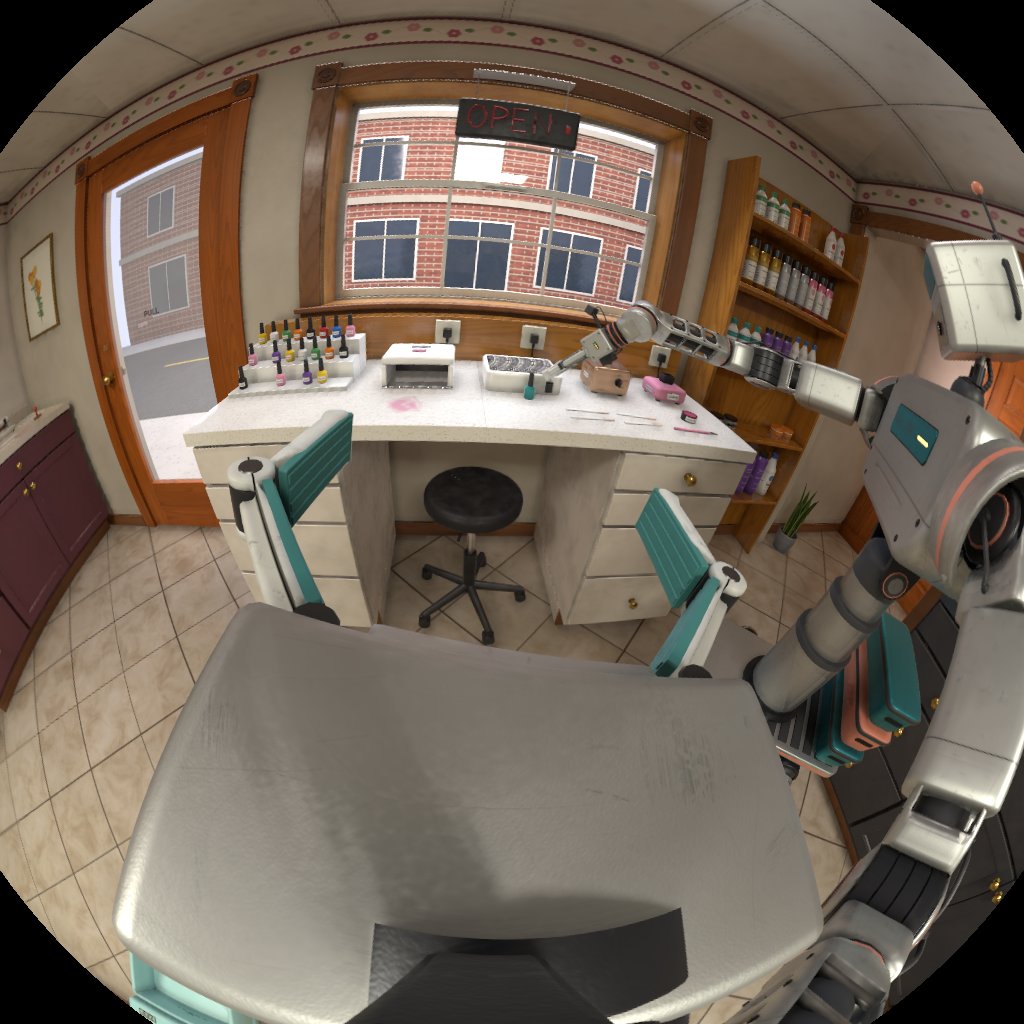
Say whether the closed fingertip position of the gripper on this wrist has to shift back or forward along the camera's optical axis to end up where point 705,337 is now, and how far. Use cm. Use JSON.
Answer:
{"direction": "forward", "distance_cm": 55.2}

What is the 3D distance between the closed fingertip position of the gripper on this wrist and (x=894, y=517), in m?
0.599

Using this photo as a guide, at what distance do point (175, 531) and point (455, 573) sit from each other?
5.614 feet

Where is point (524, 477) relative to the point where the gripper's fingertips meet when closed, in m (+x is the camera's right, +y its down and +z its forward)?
(0.061, -0.139, 1.548)

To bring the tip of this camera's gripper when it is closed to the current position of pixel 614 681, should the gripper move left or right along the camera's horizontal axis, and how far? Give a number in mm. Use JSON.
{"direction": "right", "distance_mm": 20}

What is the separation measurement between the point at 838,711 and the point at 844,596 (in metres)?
0.328

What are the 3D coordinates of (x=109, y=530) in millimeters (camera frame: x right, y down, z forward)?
(-2623, 121, 1439)

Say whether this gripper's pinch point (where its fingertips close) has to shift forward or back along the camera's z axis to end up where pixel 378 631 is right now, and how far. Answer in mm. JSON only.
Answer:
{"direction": "back", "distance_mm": 114}

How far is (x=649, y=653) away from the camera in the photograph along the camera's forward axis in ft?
4.639

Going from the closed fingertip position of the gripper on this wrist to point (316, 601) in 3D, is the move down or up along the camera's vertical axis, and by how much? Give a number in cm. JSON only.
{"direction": "down", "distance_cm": 3.8}

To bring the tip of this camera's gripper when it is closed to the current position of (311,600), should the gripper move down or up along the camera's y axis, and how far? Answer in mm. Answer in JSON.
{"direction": "down", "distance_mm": 38}

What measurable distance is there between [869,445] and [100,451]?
321.5 cm

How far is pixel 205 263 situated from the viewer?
892 millimetres

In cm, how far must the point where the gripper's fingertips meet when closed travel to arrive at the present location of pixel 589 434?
73.3

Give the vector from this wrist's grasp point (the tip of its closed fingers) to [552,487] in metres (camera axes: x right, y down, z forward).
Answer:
(0.175, -0.085, 1.415)

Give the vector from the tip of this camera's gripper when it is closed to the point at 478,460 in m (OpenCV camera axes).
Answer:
(-0.143, -0.206, 1.464)

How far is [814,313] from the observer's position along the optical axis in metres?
1.172

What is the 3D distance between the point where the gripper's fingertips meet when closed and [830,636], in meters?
0.747

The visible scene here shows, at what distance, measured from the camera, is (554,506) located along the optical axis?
1.552 m

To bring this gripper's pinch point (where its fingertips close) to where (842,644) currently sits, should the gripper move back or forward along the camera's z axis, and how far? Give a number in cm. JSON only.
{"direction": "forward", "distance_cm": 31.9}
